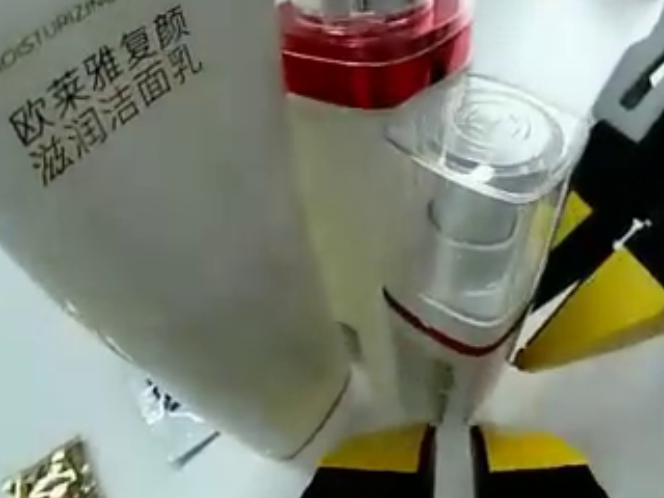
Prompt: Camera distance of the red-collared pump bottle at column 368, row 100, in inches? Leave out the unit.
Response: 2.7

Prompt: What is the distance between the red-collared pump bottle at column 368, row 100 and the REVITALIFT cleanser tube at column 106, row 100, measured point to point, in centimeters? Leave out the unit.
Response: 4.2

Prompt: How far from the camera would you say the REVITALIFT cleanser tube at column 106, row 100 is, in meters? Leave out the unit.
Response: 0.041

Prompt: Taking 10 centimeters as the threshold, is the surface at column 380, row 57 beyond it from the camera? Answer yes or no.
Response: no

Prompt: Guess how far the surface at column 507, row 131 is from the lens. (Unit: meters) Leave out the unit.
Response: 0.058

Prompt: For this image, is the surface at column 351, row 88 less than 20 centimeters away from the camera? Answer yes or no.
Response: yes

